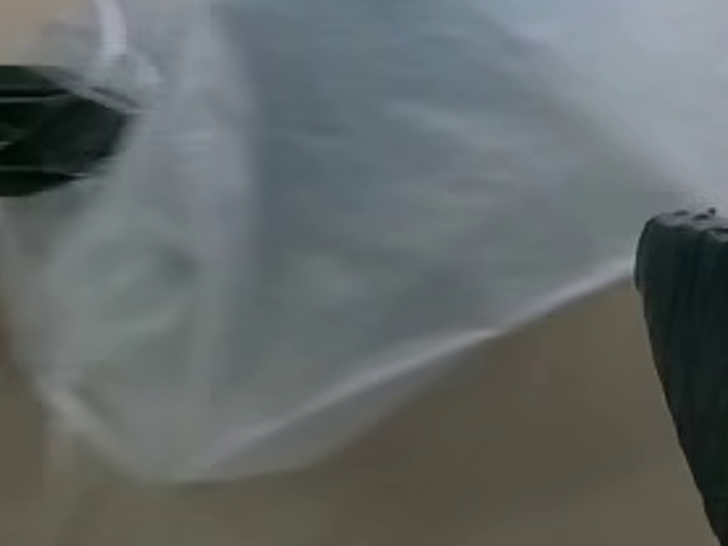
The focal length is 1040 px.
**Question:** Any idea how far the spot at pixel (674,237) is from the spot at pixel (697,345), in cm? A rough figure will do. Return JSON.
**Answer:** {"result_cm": 1}

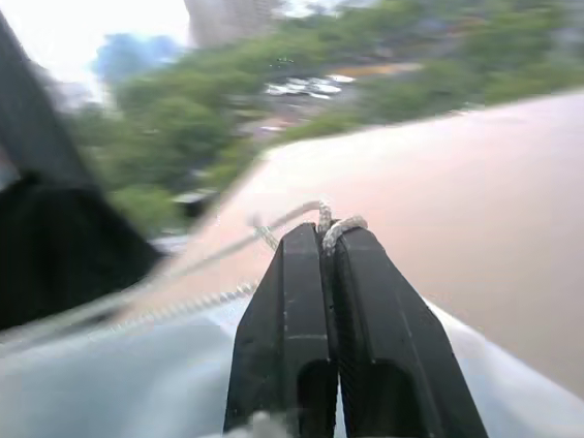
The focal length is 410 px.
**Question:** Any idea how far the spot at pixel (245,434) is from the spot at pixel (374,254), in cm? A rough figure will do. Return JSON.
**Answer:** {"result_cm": 4}

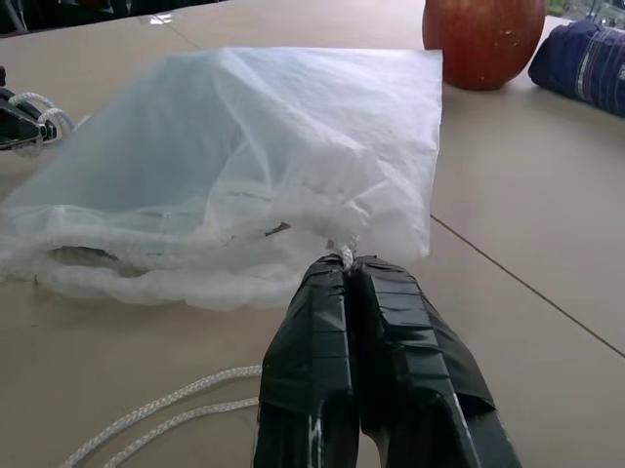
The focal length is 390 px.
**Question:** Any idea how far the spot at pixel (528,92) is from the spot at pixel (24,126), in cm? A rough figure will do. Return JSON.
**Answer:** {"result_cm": 33}

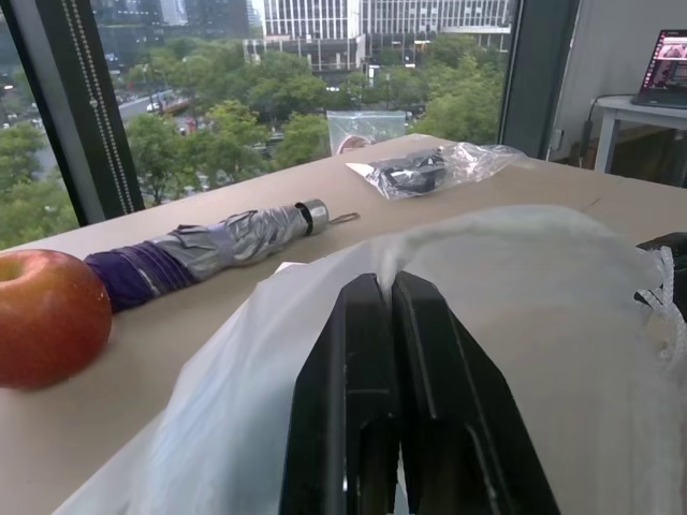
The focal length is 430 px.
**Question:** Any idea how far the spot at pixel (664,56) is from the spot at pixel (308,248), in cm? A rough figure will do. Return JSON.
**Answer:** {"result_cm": 124}

